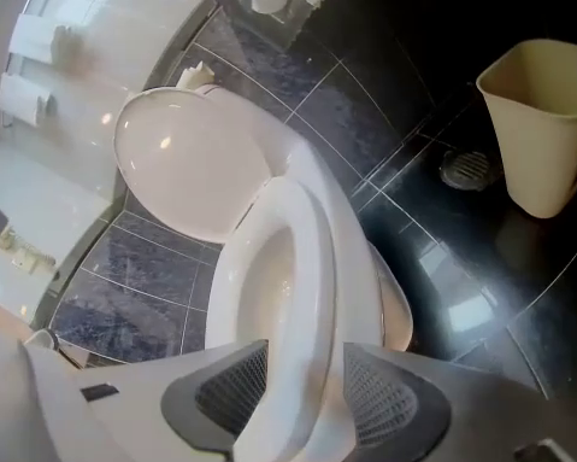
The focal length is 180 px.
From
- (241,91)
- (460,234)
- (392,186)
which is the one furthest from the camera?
(392,186)

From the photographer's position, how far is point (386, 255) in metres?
0.523

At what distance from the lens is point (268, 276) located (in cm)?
43.4

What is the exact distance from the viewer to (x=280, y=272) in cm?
43.9

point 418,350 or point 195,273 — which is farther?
point 195,273

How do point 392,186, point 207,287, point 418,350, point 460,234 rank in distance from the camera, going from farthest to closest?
point 207,287, point 392,186, point 460,234, point 418,350

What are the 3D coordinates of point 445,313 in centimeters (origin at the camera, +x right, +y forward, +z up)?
(36.8, 31.1, -18.6)

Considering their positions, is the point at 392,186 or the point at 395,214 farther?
the point at 392,186

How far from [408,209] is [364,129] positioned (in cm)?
34.2

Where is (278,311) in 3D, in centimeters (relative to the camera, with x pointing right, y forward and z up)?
(-2.5, 40.6, -19.1)

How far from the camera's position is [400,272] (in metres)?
0.458

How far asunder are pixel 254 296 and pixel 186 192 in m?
0.319

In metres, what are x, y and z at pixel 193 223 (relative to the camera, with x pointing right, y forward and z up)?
(-0.267, 0.491, 0.024)

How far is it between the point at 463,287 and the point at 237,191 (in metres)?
0.587

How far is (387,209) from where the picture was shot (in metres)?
0.592

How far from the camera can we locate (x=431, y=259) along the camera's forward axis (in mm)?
395

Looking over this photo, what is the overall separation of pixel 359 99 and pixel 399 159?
10.93 inches

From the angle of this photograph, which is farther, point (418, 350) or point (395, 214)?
point (395, 214)

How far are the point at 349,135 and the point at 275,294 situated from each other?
1.998 feet

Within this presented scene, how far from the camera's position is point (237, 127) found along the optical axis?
0.364 m

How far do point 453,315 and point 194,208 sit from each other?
0.701 m

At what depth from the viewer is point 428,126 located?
57.2cm

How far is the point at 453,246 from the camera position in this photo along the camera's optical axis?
35.8cm
